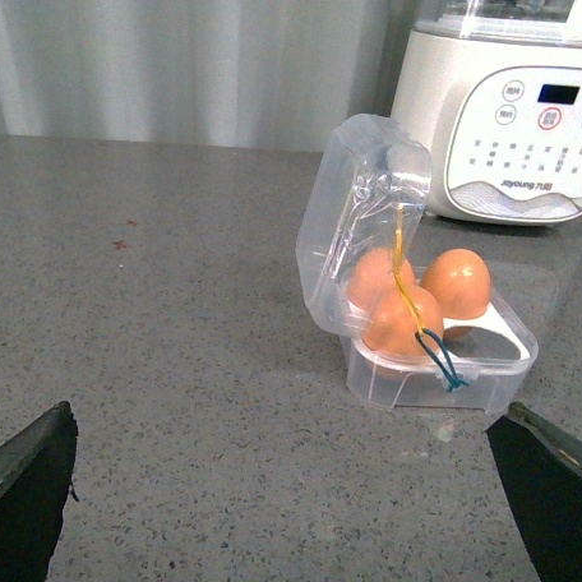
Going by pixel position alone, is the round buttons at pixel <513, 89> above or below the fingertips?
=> In the frame, the round buttons at pixel <513, 89> is above the fingertips.
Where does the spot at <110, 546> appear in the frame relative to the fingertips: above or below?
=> The spot at <110, 546> appears below the fingertips in the frame.
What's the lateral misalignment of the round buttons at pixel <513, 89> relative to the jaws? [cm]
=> The horizontal offset in the image from the tool tip to the round buttons at pixel <513, 89> is 23 cm right.
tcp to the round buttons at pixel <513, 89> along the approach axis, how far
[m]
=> The round buttons at pixel <513, 89> lies ahead of the gripper tips, along the gripper axis, by 0.39 m.
